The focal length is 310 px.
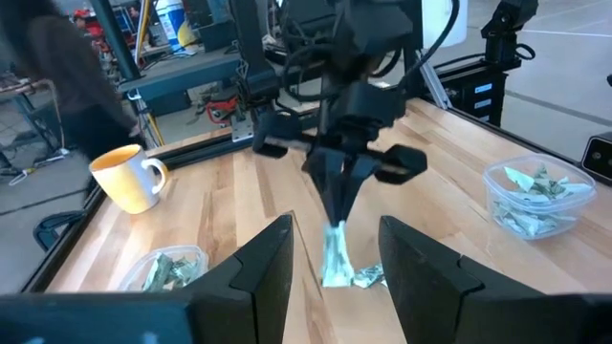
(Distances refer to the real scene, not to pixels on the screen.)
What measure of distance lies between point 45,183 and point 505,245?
13.481 feet

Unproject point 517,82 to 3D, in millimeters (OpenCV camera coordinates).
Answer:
(1808, -802, 2655)

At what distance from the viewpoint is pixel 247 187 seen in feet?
1.782

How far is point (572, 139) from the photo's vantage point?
190.1cm

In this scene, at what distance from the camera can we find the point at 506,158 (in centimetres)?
45.5

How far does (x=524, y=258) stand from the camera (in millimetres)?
308

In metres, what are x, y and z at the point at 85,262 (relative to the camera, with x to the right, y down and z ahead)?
(-0.334, 0.130, 0.458)

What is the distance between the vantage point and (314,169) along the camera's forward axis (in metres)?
0.337

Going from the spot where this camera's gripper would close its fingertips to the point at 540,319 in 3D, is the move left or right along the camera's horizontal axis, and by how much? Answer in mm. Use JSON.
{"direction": "right", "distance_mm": 21}

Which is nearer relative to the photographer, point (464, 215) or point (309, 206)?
point (464, 215)

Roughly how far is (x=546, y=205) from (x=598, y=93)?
270.5 centimetres

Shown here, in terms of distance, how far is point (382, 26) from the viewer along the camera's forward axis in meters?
0.290

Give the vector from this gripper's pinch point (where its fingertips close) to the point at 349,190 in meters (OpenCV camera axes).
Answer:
(0.032, -0.003, 0.212)

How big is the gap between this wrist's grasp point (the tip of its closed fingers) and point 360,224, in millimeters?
303

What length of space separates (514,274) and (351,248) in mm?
165

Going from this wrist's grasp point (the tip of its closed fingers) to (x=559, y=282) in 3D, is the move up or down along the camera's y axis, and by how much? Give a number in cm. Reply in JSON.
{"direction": "down", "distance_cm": 7.9}

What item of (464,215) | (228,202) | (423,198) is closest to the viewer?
(464,215)

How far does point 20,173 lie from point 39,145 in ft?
1.268

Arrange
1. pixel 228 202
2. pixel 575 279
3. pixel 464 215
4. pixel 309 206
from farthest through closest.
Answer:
pixel 228 202 → pixel 309 206 → pixel 464 215 → pixel 575 279

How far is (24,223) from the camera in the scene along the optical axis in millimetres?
2549

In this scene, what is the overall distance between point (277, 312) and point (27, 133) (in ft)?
16.291

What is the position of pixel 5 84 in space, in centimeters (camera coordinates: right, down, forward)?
(-338.4, -101.1, 342.4)

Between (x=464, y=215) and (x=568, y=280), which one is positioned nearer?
(x=568, y=280)

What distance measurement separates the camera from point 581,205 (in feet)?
0.972

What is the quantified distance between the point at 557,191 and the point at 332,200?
22.7cm

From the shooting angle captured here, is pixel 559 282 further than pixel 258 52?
No

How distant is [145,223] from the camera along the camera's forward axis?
20.32 inches
